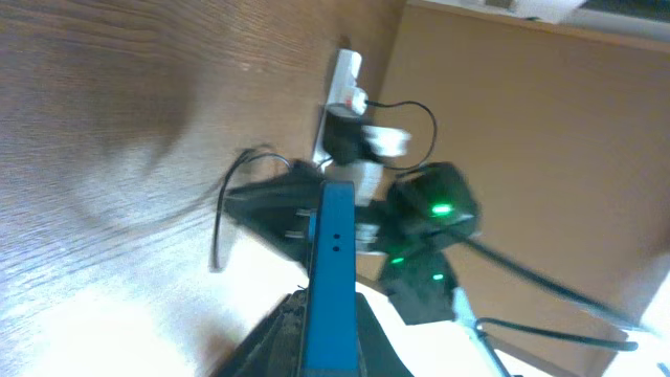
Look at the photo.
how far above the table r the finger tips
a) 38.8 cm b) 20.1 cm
b
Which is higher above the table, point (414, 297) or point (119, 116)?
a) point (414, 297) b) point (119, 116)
a
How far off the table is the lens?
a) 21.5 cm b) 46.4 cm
a
